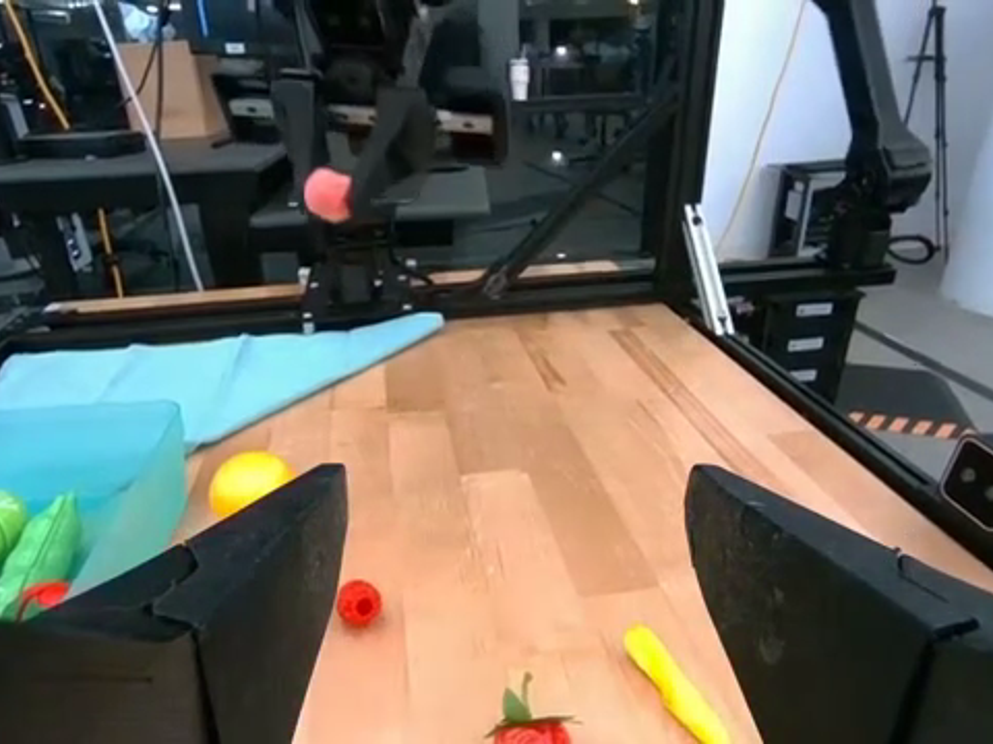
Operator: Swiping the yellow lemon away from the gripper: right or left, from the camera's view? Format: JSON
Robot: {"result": "left"}
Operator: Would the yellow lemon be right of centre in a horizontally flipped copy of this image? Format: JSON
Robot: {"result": "yes"}
